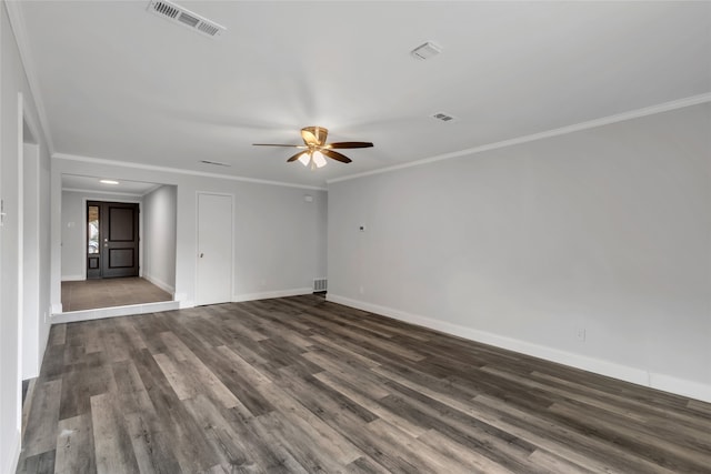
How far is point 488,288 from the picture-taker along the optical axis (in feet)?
14.6

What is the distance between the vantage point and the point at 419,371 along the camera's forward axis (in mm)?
3518

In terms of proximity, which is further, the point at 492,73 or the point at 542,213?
the point at 542,213

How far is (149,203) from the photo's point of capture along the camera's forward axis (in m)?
9.12

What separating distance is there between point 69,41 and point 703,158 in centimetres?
501

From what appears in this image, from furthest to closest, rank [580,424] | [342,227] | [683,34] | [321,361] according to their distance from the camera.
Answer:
[342,227], [321,361], [580,424], [683,34]

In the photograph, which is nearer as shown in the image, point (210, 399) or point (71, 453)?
point (71, 453)

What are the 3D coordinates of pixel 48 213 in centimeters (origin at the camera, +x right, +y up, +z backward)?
(-430, 33, -470)

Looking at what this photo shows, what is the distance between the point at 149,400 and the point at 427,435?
2300mm

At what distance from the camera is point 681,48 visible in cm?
222

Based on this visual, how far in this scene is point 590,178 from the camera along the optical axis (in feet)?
11.8

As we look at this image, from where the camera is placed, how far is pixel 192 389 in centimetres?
306

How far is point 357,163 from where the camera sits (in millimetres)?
5645

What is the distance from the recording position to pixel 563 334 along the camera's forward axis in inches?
148

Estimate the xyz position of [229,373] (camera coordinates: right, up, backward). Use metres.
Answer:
(-1.28, -1.39, -3.42)

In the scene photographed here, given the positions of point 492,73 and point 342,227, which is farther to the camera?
point 342,227

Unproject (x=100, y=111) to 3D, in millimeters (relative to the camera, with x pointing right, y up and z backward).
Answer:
(-2541, 1251, -3350)

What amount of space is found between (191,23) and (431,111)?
216cm

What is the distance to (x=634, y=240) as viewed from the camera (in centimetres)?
330

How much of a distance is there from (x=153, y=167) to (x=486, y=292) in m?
5.82

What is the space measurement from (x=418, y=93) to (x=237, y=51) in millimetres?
1472

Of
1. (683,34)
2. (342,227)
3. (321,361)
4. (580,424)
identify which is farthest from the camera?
(342,227)

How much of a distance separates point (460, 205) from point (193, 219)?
484 cm
